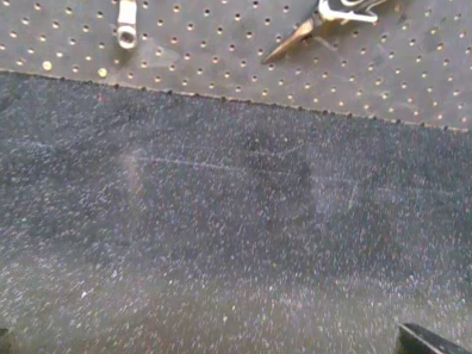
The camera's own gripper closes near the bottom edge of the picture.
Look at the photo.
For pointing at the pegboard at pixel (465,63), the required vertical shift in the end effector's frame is up.
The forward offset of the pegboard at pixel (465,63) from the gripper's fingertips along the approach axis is 0.31 metres.
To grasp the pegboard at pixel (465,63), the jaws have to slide right.
